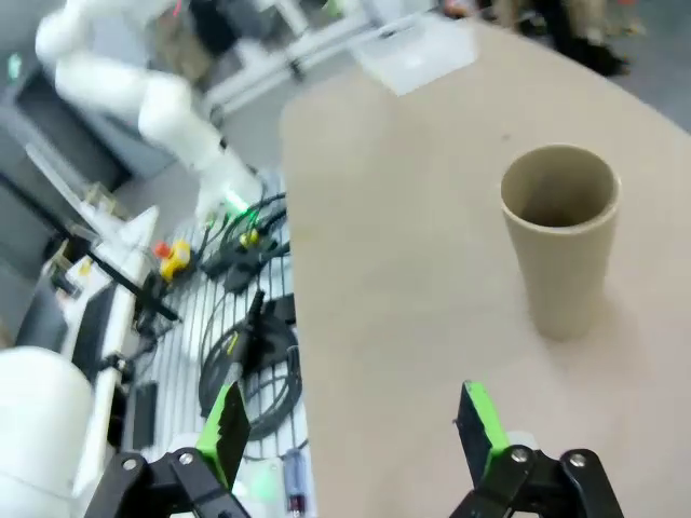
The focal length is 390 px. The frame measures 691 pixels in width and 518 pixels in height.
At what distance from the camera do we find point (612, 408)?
10.29 inches

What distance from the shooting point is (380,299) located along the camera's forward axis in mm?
445

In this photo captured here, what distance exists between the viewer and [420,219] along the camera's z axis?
494mm

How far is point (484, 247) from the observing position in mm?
422

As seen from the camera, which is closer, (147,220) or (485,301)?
(485,301)

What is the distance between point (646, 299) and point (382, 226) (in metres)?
0.34

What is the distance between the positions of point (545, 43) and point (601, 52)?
0.66m

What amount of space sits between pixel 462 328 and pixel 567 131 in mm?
334

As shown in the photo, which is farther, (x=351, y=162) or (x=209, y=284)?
(x=209, y=284)

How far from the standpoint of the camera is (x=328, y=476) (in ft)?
1.11

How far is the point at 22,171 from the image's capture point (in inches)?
104.55

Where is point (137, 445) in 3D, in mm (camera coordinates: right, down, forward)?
(-418, 344, 658)

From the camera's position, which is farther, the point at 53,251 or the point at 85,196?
the point at 85,196

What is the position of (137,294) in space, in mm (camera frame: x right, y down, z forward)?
(-375, 37, 638)

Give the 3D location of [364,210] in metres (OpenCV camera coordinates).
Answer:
(0.025, -0.088, 0.554)

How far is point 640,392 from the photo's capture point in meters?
0.26

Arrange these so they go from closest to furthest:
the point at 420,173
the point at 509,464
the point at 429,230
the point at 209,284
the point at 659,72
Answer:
the point at 509,464, the point at 429,230, the point at 420,173, the point at 209,284, the point at 659,72

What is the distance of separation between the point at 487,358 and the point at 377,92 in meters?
0.64

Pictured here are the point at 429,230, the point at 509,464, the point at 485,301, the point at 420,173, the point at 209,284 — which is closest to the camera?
the point at 509,464

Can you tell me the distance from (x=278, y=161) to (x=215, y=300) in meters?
2.01

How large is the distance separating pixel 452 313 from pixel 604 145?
0.32 metres

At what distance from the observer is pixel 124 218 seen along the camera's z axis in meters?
3.25

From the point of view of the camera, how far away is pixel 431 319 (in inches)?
15.70
